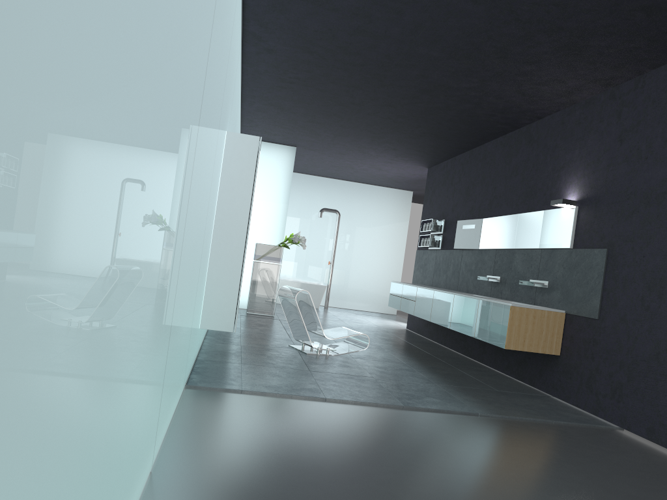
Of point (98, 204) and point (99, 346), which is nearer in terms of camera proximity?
point (98, 204)

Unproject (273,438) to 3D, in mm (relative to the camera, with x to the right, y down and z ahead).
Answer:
(-429, 1252, 4108)

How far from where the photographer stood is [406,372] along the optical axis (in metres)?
7.55

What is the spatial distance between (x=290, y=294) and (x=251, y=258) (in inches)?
204

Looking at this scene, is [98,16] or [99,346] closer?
[98,16]

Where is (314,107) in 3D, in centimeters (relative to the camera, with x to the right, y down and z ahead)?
(-31, -256, 953)

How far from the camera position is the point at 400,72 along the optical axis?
288 inches

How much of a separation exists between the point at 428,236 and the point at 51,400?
11477 mm

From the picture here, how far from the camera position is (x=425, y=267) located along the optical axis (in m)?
12.7

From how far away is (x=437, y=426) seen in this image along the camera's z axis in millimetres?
5077

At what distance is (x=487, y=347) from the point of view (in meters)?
9.18

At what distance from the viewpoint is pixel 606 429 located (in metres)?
5.86

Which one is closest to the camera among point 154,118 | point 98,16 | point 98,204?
point 98,16

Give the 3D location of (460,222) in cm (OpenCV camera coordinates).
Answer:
(236, -74, 1074)

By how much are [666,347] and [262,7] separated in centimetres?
519

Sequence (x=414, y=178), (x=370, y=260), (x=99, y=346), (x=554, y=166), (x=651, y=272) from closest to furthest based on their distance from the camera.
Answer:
1. (x=99, y=346)
2. (x=651, y=272)
3. (x=554, y=166)
4. (x=414, y=178)
5. (x=370, y=260)

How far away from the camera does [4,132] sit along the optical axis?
746 millimetres

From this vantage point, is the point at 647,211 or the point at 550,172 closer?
the point at 647,211

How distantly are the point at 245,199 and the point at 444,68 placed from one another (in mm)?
2880

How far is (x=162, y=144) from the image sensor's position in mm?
2050

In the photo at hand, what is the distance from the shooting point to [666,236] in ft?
18.5

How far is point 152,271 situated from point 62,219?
121 centimetres

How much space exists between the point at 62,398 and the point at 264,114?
978 centimetres
